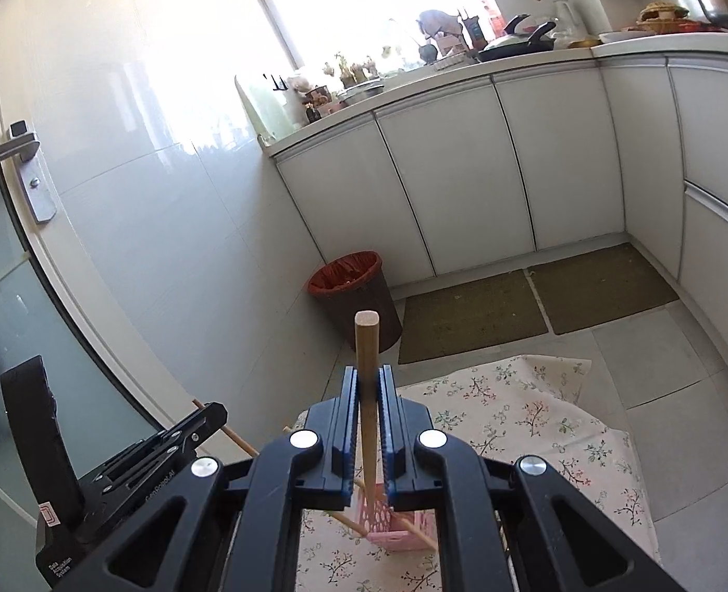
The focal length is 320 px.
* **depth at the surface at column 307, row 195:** 1.11 m
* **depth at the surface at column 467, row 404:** 0.48 m
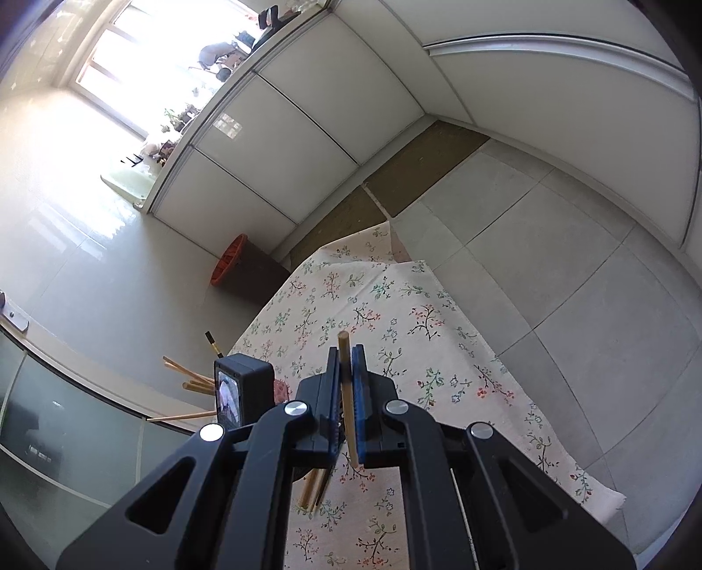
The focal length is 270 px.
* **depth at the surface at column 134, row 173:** 1.01 m
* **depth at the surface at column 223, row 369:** 0.22 m
